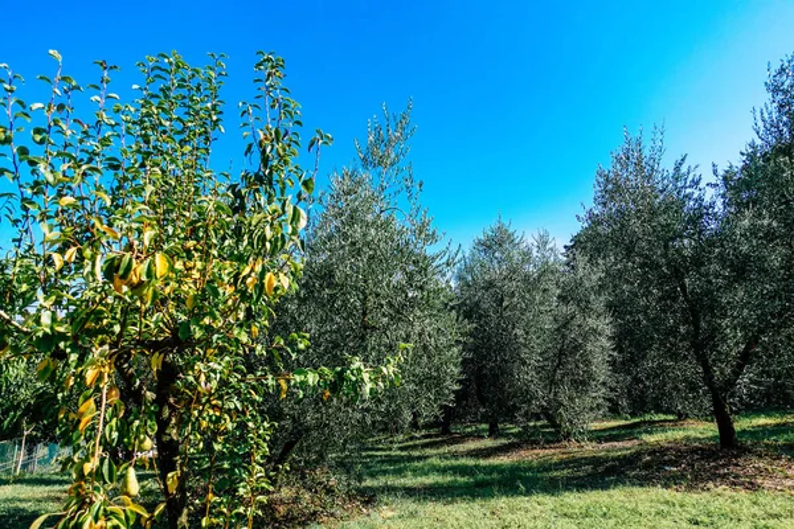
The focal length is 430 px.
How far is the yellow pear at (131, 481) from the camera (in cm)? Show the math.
Opposite edges: (131, 465), (131, 497)
Real size ≈ 13.2 cm
Apparent size = 497 − 465 = 32 px
Depth = focal length × real size / apparent size = 430 × 13.2 / 32 = 177.4 cm
